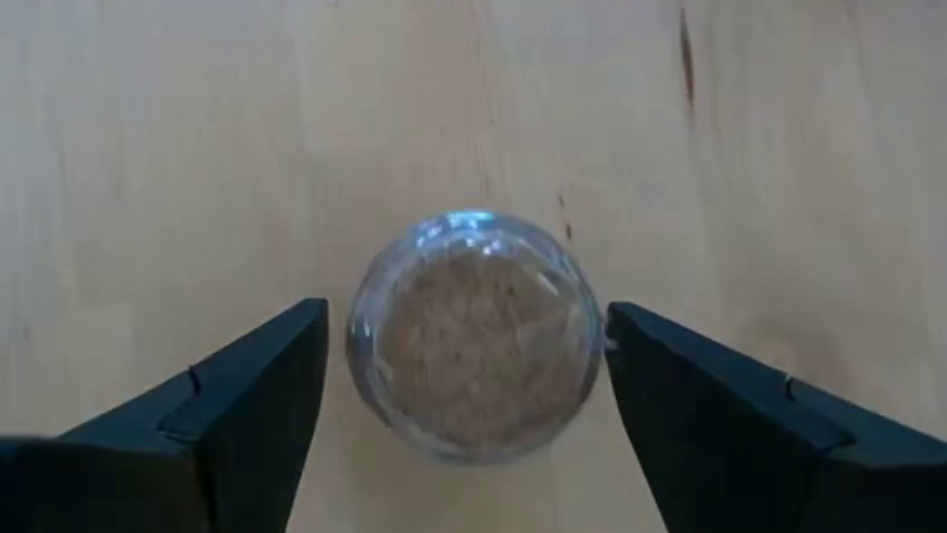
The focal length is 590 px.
- Vertical offset of the small round jar w.r.t. gripper axis, gripper frame. Give it in cm.
- 1.2 cm up
